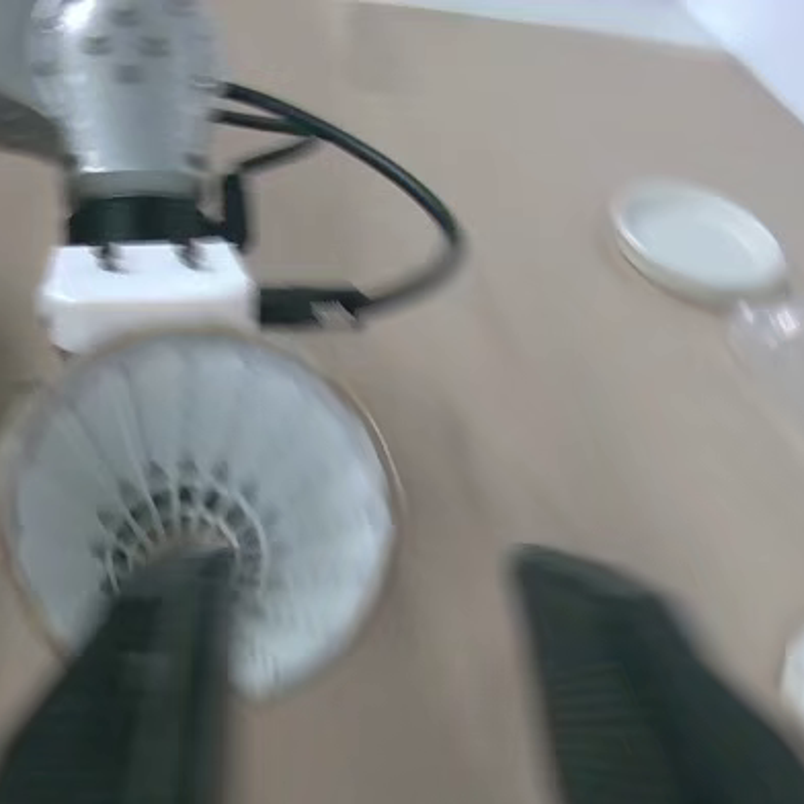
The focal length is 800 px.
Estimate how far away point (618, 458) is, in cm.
37.2
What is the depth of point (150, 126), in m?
0.24
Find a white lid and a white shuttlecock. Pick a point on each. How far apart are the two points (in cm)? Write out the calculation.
White lid: pixel (688, 236), depth ≈ 49.5 cm
White shuttlecock: pixel (236, 472), depth ≈ 17.9 cm
Difference in the image plane ≈ 30.0 cm
Depth difference = 49.5 − 17.9 = 31.6 cm
Total distance = √(difference in the image plane² + depth difference²) = √(30.0² + 31.6²) = 43.6 cm
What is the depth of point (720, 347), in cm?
44.1
